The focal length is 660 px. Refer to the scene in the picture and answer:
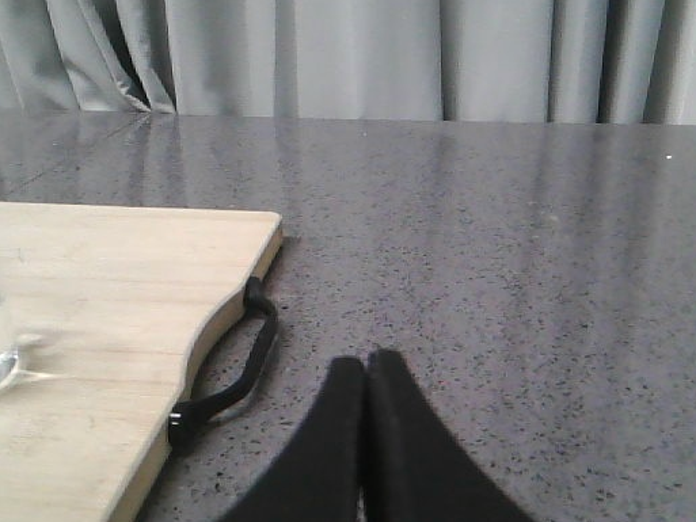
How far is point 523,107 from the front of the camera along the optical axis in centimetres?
67.4

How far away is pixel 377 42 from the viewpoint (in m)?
0.669

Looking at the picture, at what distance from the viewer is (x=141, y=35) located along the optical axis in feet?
2.246

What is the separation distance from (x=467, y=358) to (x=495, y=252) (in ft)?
0.391

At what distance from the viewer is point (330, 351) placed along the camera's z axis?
0.304m

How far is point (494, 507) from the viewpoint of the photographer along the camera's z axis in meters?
0.071

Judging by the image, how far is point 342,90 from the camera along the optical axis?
0.708 meters

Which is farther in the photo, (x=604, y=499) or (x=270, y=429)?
(x=270, y=429)

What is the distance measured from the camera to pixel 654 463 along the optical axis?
237 mm

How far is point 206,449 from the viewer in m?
0.248

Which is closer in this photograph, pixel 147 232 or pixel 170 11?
pixel 147 232

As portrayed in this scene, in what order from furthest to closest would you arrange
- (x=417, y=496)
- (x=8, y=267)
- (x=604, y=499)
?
(x=8, y=267) > (x=604, y=499) > (x=417, y=496)

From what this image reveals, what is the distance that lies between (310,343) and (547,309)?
0.400ft

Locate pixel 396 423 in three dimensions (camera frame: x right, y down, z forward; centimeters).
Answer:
(0.7, 2.1, 8.9)

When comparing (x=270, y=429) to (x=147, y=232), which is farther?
(x=147, y=232)

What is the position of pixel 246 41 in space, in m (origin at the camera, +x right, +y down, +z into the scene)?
(-0.109, -0.236, 0.708)

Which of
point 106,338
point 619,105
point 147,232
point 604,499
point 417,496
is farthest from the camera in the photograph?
point 619,105

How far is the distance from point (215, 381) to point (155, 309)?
47 millimetres

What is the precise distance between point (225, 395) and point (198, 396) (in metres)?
0.025

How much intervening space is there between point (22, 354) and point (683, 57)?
627 millimetres

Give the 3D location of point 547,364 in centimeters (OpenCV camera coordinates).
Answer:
(8.8, 4.5, 29.2)

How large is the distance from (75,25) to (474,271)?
1.771ft

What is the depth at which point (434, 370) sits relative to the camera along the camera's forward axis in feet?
0.950
